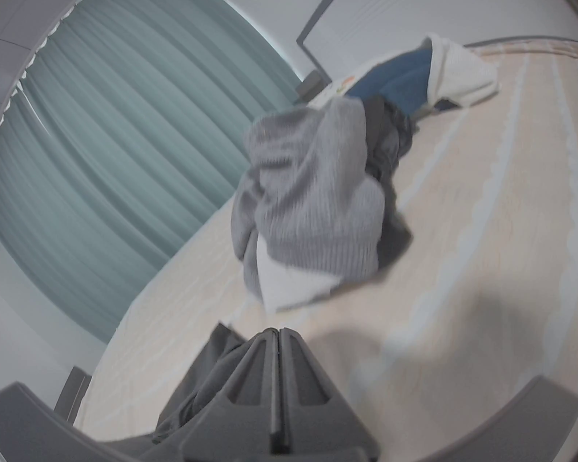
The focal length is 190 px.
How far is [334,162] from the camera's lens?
12.5cm

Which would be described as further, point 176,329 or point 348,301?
point 176,329

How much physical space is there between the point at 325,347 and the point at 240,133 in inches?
54.49

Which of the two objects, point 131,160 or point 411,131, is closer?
point 411,131

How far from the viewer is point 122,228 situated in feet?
3.808

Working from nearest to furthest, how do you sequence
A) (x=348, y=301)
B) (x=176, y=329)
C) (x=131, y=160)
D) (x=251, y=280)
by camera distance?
(x=348, y=301)
(x=251, y=280)
(x=176, y=329)
(x=131, y=160)

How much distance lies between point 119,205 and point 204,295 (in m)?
1.421

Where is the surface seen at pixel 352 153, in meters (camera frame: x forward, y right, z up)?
(0.140, 0.051, 0.060)

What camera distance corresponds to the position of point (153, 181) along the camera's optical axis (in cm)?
113.7

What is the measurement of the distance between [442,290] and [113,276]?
6.753ft

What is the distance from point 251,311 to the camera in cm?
19.9

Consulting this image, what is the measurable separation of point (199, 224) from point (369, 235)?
1433 millimetres

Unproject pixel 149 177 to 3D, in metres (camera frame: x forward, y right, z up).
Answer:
(1.116, -0.996, 0.397)

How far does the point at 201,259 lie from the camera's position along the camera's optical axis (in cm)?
50.1

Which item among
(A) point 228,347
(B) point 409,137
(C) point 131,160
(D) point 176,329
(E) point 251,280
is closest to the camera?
(A) point 228,347

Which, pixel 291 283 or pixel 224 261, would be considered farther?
pixel 224 261

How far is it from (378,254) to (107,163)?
1708mm

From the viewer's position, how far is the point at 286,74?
1.175 meters

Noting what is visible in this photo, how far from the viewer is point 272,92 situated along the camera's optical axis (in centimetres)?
120.8

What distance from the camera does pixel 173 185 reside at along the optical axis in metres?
1.191

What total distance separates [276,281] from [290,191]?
0.250 ft

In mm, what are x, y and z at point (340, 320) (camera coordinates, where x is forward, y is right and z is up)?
(130, 39, -66)

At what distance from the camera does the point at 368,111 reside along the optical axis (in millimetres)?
197
